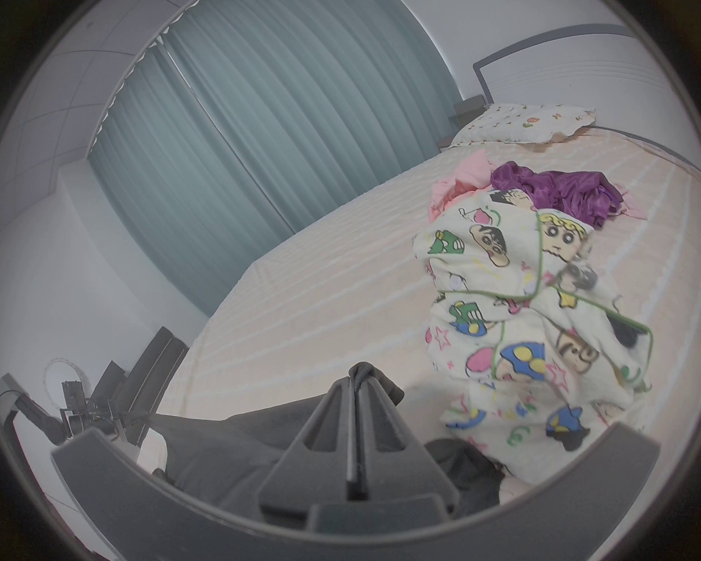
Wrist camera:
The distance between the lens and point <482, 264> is 17 cm.
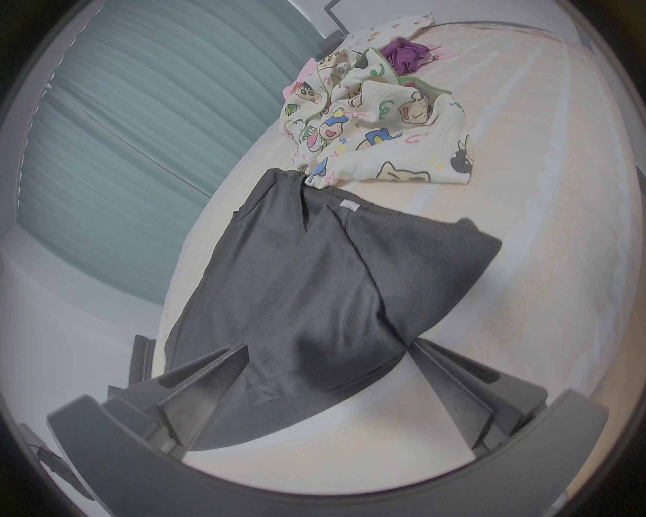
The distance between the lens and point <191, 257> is 59 cm.
